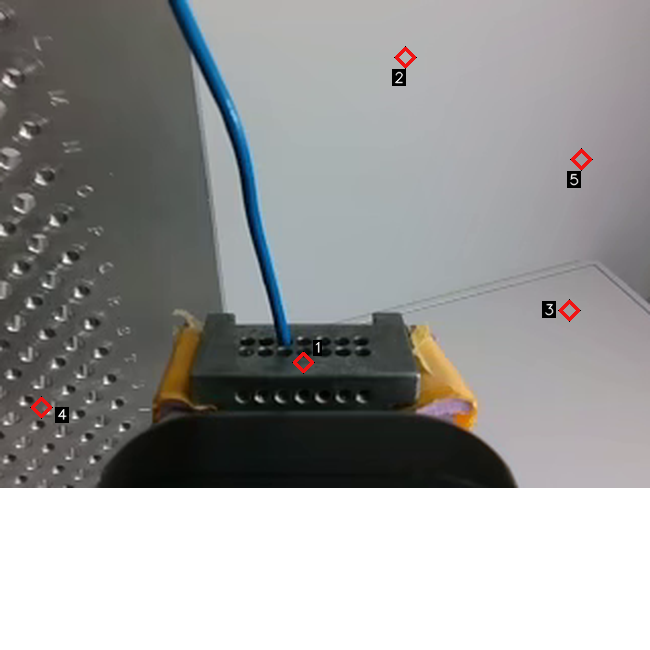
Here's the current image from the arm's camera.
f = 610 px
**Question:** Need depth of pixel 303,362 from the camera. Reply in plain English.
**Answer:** It's about 110 mm away.

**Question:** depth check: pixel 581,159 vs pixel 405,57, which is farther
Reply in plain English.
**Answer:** Pixel 581,159 is farther.

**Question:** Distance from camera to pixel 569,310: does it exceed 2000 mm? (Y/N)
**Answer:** N.

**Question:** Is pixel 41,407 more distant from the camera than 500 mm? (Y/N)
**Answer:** N.

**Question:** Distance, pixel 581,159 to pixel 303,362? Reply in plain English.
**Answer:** My estimate is 1336 mm.

